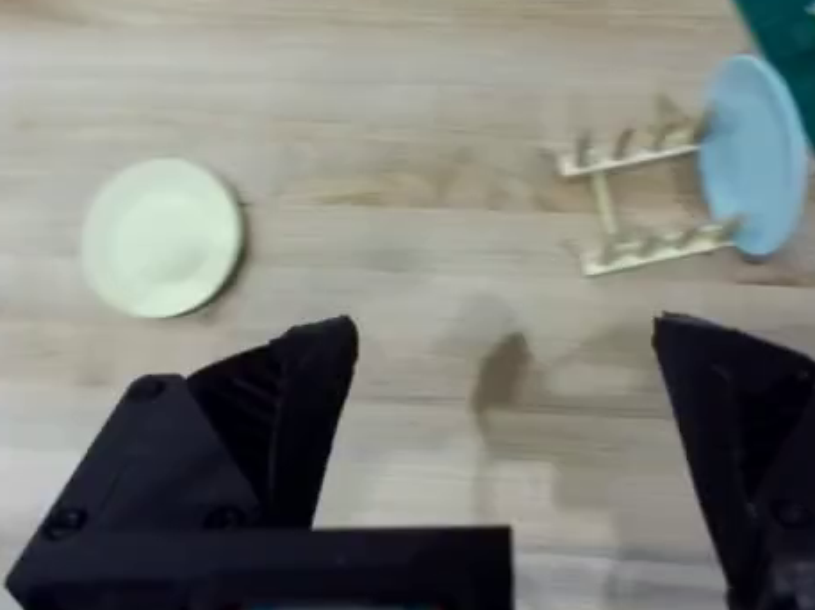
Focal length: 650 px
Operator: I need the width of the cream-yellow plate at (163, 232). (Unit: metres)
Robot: 0.119 m
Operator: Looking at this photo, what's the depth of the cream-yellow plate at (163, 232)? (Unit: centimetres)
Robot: 46.3 cm
